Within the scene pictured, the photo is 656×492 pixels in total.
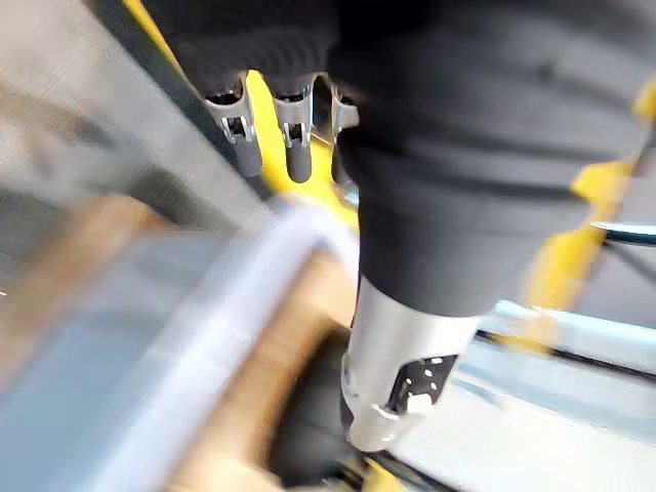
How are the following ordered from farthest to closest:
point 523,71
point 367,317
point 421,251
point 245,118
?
point 245,118 > point 367,317 > point 421,251 > point 523,71

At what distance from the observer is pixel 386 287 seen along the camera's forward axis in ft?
0.26

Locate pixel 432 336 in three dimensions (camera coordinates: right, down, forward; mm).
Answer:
(25, 22, 83)

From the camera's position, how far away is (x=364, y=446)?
137 millimetres

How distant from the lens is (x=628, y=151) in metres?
0.06

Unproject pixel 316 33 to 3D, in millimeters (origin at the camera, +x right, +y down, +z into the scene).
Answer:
(-5, -48, 68)

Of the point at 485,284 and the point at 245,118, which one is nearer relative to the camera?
the point at 485,284

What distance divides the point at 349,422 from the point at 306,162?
133mm

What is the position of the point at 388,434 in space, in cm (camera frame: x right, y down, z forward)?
(2.0, 7.0, 12.1)

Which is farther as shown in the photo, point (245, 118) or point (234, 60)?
point (245, 118)

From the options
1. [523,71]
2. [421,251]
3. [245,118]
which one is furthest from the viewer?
[245,118]

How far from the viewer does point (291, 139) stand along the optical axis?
0.512ft

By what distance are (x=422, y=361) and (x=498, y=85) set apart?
71 mm

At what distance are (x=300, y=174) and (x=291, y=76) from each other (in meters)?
0.09

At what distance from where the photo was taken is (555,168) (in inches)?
2.18

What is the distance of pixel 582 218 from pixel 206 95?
12.5 centimetres

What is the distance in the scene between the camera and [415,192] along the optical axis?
60 mm

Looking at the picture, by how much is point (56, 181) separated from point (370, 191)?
0.59 meters

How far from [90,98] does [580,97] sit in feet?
2.13

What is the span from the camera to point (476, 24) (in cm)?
4.3

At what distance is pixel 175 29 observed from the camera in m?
0.08

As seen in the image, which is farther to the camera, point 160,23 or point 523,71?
point 160,23

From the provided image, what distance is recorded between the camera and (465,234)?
0.205ft
